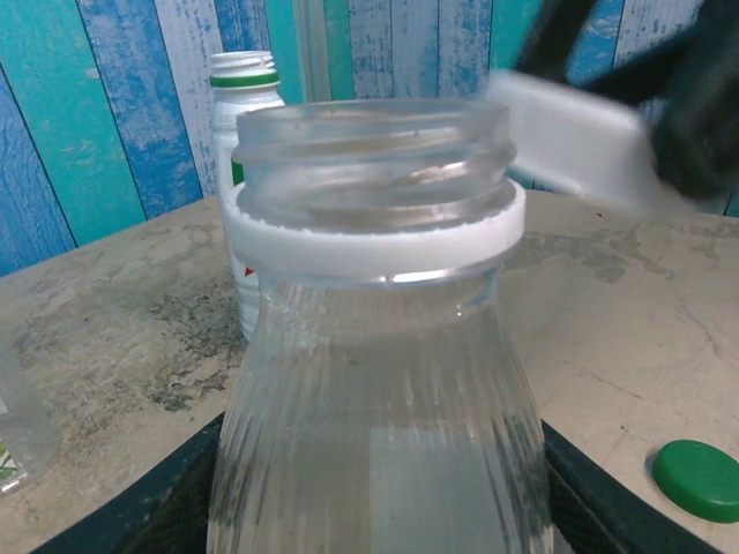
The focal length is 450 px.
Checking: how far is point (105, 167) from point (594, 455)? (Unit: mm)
approx. 587 millimetres
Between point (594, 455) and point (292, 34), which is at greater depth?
point (292, 34)
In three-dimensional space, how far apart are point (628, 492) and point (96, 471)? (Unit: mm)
approx. 278 millimetres
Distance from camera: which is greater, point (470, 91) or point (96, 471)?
point (470, 91)
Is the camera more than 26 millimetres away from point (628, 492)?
yes
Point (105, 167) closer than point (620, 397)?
no
